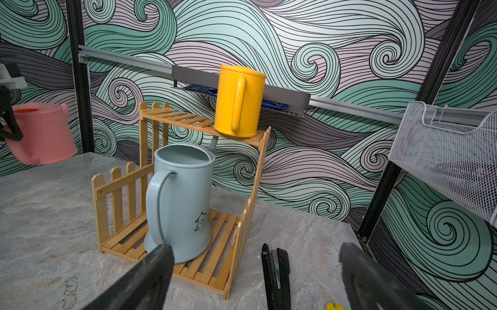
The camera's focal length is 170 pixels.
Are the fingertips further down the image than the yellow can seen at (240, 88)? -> Yes.
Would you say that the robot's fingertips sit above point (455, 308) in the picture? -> Yes.
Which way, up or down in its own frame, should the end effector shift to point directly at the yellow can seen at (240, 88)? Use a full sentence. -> In the gripper's frame, pointing straight at the yellow can seen at (240, 88) requires the gripper to move up.
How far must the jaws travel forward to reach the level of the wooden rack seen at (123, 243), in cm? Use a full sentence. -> In the gripper's forward direction, the gap from the tips to the wooden rack seen at (123, 243) measures 19.7 centimeters.
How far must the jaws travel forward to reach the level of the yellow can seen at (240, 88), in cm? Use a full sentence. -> In the gripper's forward direction, the gap from the tips to the yellow can seen at (240, 88) measures 25.2 centimeters.
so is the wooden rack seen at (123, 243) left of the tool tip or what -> yes
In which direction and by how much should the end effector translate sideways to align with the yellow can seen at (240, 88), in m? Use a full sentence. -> Measured left/right from the fingertips, the yellow can seen at (240, 88) sits 0.023 meters left.
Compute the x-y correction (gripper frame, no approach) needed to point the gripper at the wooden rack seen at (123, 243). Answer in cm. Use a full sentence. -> To center the wooden rack seen at (123, 243) on the tool axis, the gripper moves 29.0 centimeters left and 25.3 centimeters down.
